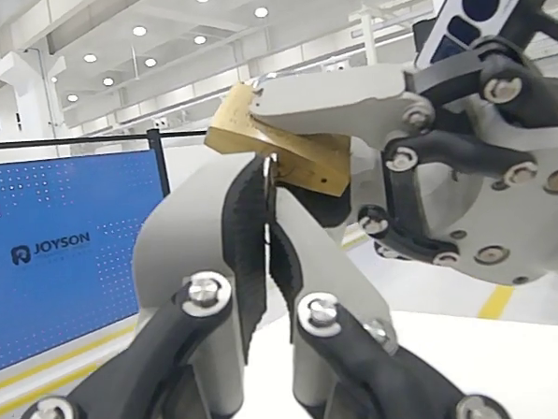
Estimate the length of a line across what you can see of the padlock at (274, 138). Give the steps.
True span ≈ 4.6 cm
Edge pixels: (217, 110), (349, 176)
Apparent span = √((349 − 217)² + (176 − 110)²) = 148 px
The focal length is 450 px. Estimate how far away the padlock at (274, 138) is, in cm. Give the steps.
Depth = focal length × true span ÷ apparent span = 450 × 4.6 ÷ 148 = 14.0 cm
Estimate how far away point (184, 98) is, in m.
6.302
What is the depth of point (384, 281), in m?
2.887
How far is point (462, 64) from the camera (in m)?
0.125
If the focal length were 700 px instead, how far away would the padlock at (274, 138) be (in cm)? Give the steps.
Depth = focal length × true span ÷ apparent span = 700 × 4.6 ÷ 148 = 21.8 cm
